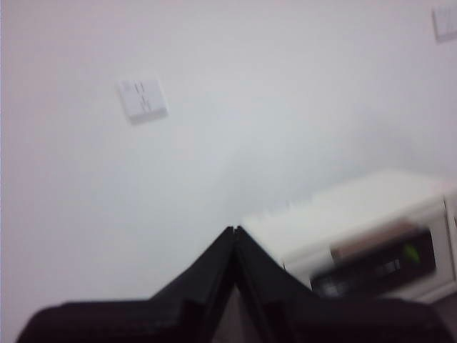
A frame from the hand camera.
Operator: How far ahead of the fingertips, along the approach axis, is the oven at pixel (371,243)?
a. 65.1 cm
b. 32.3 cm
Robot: b
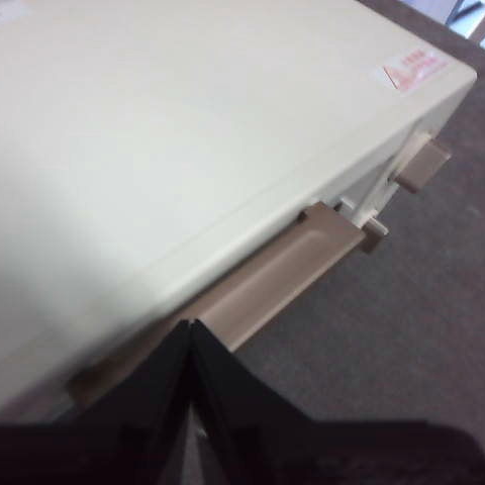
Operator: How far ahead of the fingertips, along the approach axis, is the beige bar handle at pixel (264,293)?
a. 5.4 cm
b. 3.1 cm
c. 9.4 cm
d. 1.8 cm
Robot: a
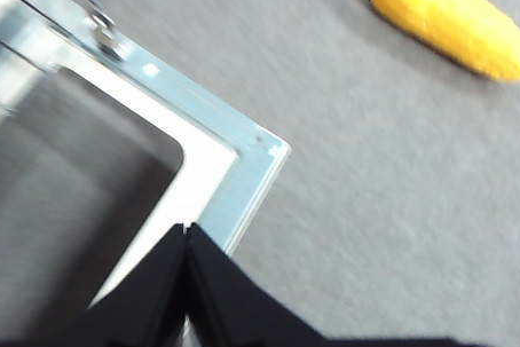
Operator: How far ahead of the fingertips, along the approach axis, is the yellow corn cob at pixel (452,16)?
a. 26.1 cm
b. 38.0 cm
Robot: a
